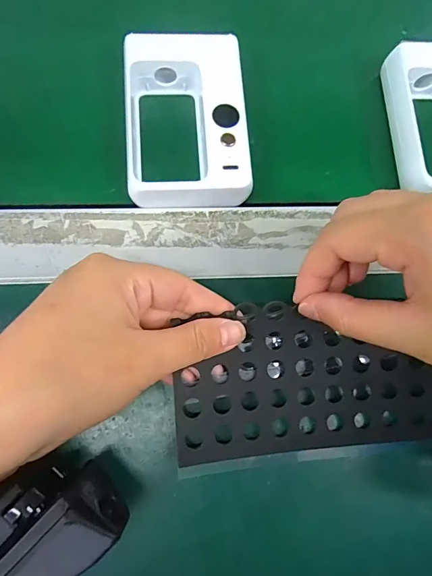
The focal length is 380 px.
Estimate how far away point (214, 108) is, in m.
0.197
